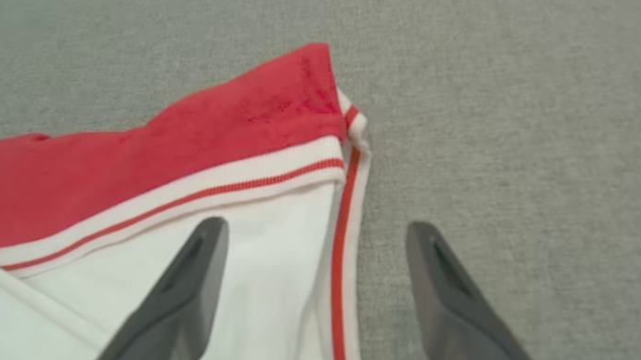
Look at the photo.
Q1. What's the depth of the surface at (396, 30) in this frame, in m?
A1. Its depth is about 0.219m.

Q2. how about the surface at (511, 70), is it farther than 0.4m from the camera
Answer yes or no.
A2. no

Q3. What's the range from the camera to the surface at (571, 104), in m?
A3. 0.175m, roughly.

Q4. What's the z-distance of the surface at (603, 190) from the camera, in m?
A4. About 0.149m from the camera.

